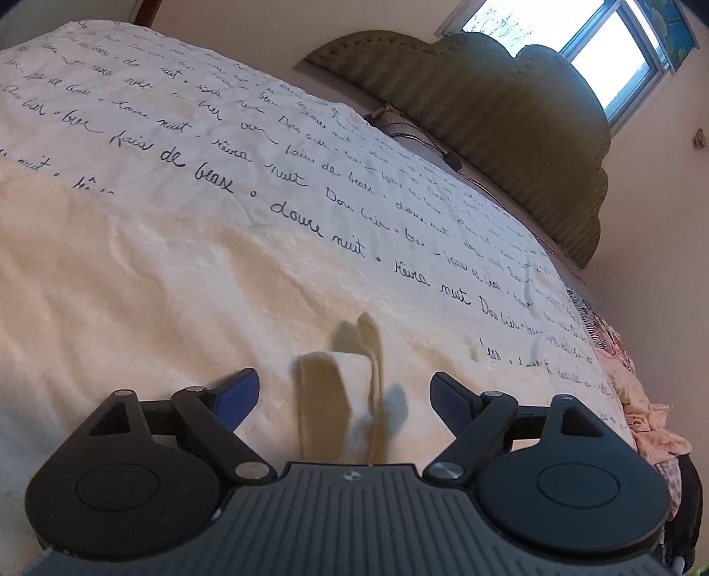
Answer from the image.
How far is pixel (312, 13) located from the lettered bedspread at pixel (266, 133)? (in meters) Roughly 1.097 meters.
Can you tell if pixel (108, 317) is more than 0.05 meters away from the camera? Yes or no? Yes.
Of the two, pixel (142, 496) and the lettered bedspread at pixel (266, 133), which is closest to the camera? Pixel (142, 496) sits closer.
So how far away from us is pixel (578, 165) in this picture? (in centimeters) Around 137.2 centimeters.
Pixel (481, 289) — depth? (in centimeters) About 39.2 centimeters from the camera.
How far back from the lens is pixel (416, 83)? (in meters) The camera is 1.138 meters from pixel (416, 83).
